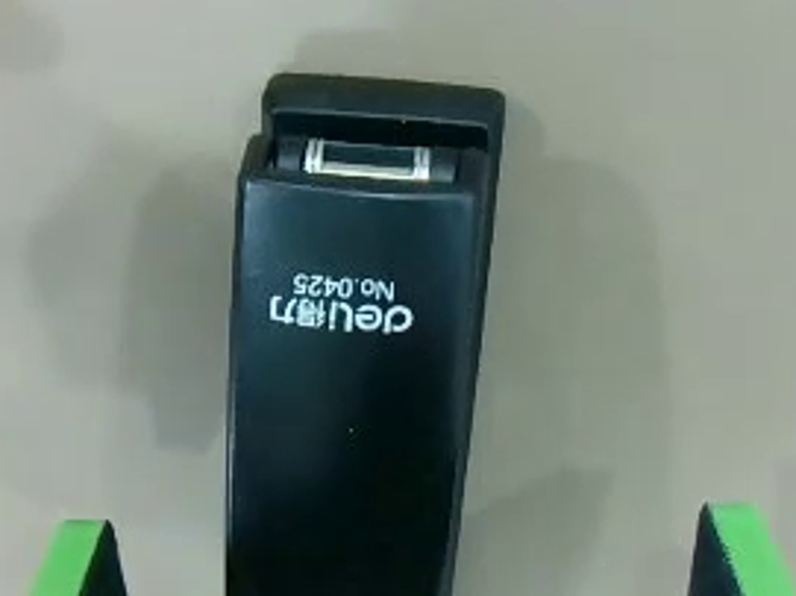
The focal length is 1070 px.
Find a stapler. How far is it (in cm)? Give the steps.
Pixel: (359, 336)
Edges: (227, 476), (463, 500)
Span in pixels = √((463 − 227)² + (500 − 476)²) = 237 px
True span ≈ 2.9 cm
Depth = focal length × true span / span in pixels = 1070 × 2.9 / 237 = 13.1 cm
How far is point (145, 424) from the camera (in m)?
0.176
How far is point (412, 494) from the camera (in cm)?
12.7
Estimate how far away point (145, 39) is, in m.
0.144
